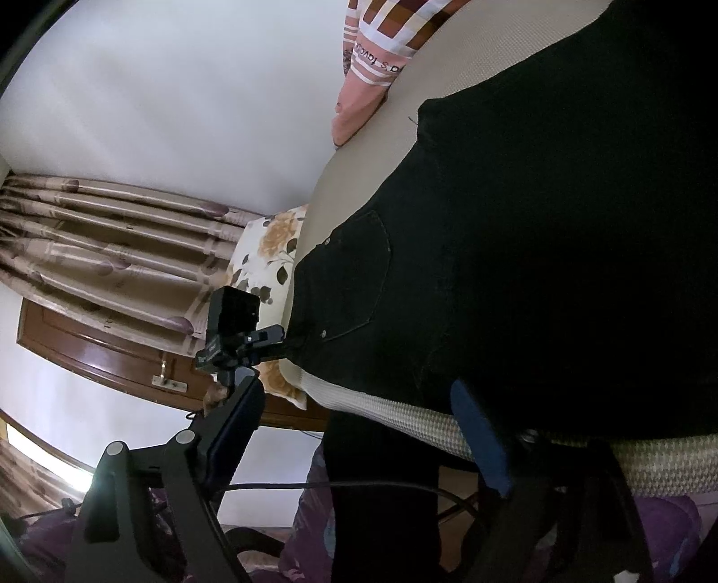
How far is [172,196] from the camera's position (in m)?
0.989

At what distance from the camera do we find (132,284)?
36.34 inches

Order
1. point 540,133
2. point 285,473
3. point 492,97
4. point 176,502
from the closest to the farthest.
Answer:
point 176,502, point 540,133, point 492,97, point 285,473

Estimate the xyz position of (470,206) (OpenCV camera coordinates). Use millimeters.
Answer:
(65, -56, 142)

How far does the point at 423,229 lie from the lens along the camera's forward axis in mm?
181

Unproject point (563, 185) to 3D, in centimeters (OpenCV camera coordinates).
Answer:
(8.8, -5.1, 8.6)

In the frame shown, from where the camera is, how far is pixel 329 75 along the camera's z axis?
506 mm

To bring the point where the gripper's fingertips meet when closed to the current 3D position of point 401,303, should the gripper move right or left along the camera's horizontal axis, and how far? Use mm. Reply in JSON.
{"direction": "right", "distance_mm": 29}

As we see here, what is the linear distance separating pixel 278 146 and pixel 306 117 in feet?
0.559

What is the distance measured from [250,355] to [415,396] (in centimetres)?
27.9

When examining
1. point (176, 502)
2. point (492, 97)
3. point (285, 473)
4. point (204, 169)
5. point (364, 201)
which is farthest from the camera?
point (285, 473)

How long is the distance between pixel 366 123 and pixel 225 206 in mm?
892

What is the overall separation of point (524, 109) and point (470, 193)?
2.56 inches

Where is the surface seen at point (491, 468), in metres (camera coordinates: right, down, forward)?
(0.039, 0.048, 0.064)

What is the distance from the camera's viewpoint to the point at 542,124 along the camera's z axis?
94 millimetres

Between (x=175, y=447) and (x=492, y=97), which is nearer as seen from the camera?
(x=175, y=447)

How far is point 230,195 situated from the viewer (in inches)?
41.79

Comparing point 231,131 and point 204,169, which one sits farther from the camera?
point 204,169

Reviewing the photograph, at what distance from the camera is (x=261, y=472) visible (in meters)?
1.157

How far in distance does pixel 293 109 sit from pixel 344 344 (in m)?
0.715

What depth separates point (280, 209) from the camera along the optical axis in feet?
3.748

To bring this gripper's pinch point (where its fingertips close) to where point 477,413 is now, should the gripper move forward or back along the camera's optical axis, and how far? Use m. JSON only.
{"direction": "back", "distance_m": 0.047}

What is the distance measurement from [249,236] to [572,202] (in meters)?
0.986

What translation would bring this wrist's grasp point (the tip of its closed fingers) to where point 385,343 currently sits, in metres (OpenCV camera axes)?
(0.019, -0.009, 0.067)

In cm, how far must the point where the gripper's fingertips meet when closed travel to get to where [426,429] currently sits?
5.3

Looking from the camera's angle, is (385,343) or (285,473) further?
(285,473)

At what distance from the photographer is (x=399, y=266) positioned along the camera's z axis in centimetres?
19.9
